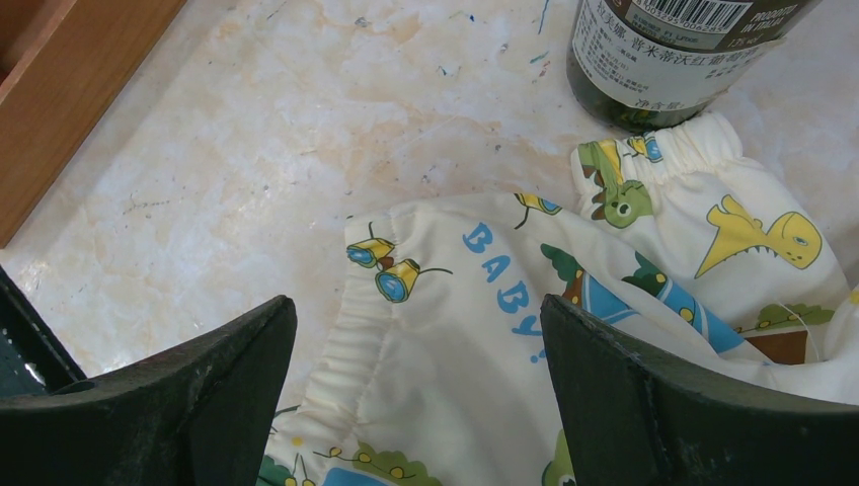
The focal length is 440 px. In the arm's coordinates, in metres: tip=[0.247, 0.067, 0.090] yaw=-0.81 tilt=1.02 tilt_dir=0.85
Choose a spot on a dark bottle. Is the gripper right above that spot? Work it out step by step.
Dark bottle: at (664, 53)
Going straight down, the gripper lands at: (437, 307)
Offset right in the picture: about 0.084 m
Offset up in the picture: about 0.086 m
Picture right, in the arm's axes = (cos(yaw), sin(yaw)) = (cos(-0.81), sin(-0.81)) = (0.689, -0.724)
Picture up, in the arm's axes = (-sin(yaw), cos(yaw)) = (0.724, 0.689)
Move = offset right * picture right + offset up * picture up = 0.084 * (0.689, -0.724) + 0.086 * (0.724, 0.689) = (0.120, -0.002) m
Target = tip + move = (0.247, 0.067) + (0.120, -0.002) = (0.367, 0.065) m
Distance to move = sqrt(0.120^2 + (-0.002)^2) = 0.120 m
Lined up (within 0.02 m)? 0.120 >= 0.02, so no
